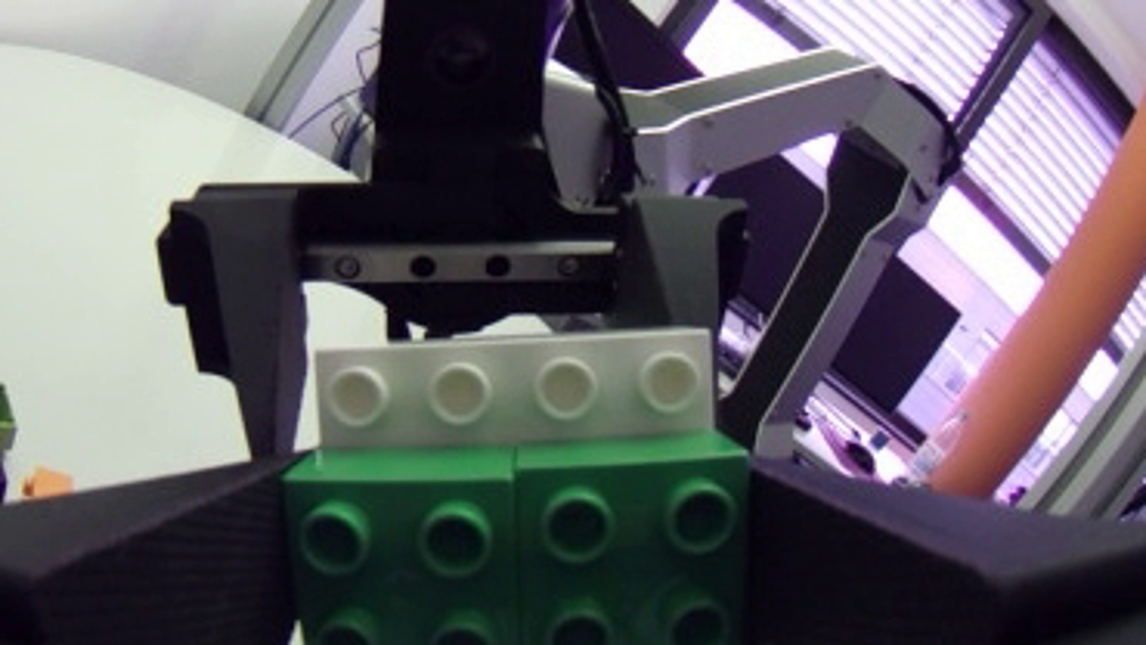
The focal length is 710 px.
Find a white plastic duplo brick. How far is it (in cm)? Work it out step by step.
Pixel: (602, 382)
Endpoints: (320, 399), (713, 379)
Size in pixels = √((713 − 320)² + (399 − 379)²) = 394 px
Actual size ≈ 6.5 cm
Depth = focal length × actual size ÷ size in pixels = 710 × 6.5 ÷ 394 = 11.7 cm
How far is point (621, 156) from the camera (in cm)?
29.5
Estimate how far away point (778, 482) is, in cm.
8.8
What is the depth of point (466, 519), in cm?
9.2
